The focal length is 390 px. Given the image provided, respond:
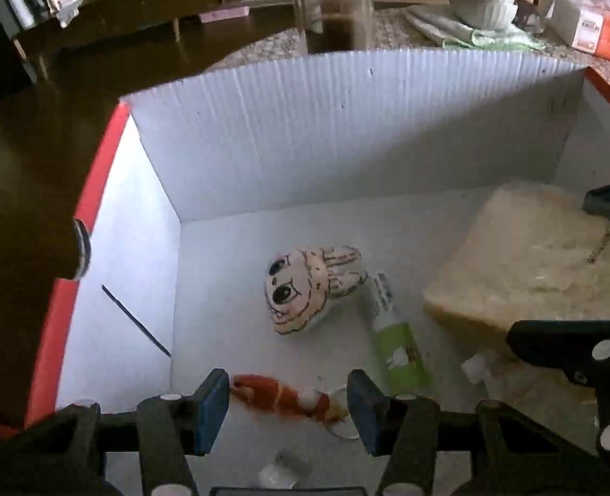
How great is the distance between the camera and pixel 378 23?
452mm

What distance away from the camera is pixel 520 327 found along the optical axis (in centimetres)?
12.0

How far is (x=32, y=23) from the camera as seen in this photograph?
4.783ft

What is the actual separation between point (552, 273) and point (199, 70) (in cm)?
157.3

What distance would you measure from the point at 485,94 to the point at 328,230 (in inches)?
5.16

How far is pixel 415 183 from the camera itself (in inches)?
10.11

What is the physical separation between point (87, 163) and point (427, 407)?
143.0 cm

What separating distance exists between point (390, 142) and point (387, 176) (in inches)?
1.12

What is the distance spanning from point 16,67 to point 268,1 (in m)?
1.452

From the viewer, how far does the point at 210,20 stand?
170.4 cm

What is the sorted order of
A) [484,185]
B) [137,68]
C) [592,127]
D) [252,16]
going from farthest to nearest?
1. [252,16]
2. [137,68]
3. [484,185]
4. [592,127]

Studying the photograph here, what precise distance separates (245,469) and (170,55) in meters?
1.810

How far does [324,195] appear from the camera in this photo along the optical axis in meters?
0.261

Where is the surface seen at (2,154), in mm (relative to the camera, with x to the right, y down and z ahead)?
(-1391, -477, 1406)

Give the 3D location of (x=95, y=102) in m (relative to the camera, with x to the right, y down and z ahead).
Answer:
(-0.899, -0.655, 1.468)

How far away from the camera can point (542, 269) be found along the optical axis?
0.142 meters

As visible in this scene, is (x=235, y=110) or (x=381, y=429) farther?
(x=235, y=110)

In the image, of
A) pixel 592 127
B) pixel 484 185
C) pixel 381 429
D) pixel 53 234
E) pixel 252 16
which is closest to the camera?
pixel 381 429

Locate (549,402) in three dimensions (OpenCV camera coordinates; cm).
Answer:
(12.8, 7.6, 16.4)

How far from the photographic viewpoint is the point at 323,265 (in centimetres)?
20.4

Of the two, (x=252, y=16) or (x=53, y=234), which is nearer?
(x=53, y=234)

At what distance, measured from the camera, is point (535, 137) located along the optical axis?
224 mm

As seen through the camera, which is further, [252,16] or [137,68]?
[252,16]
